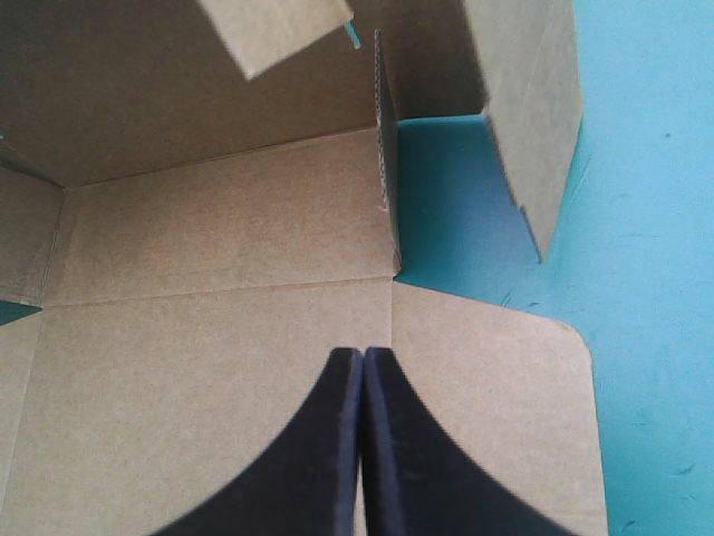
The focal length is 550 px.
**Question:** Please report the distance between the lens and the spot at pixel (x=617, y=444). I need it in metres.
**Answer:** About 0.246 m

**Question:** Of the spot at pixel (x=499, y=264) and the spot at pixel (x=547, y=511), which one is farther from the camera?
**Answer:** The spot at pixel (x=499, y=264)

**Question:** What's the range from the camera to the spot at pixel (x=125, y=143) (metres)?
**Answer:** About 0.370 m

